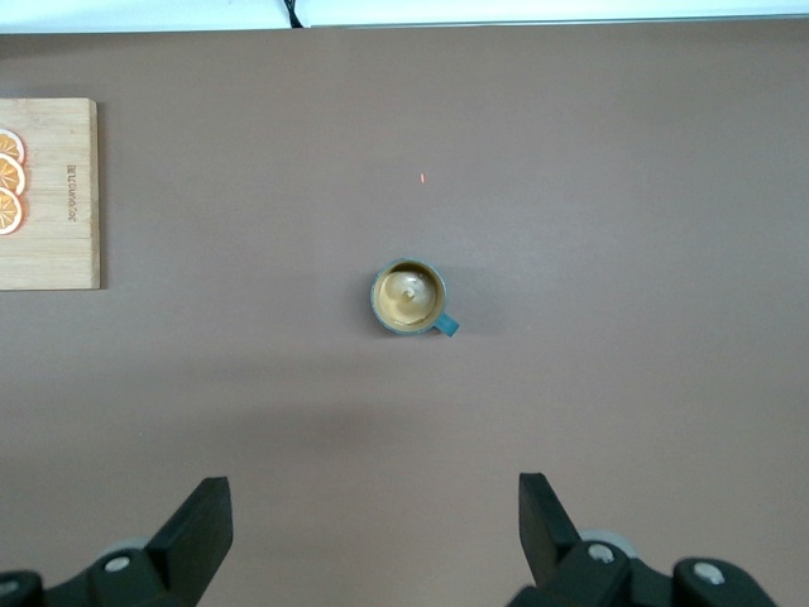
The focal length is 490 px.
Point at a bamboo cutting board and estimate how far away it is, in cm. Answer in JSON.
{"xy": [48, 252], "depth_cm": 61.4}
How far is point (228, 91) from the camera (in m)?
0.62
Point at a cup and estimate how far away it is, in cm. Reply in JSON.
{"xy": [408, 290], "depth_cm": 62.5}
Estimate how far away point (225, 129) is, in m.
0.62
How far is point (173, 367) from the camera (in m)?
0.63
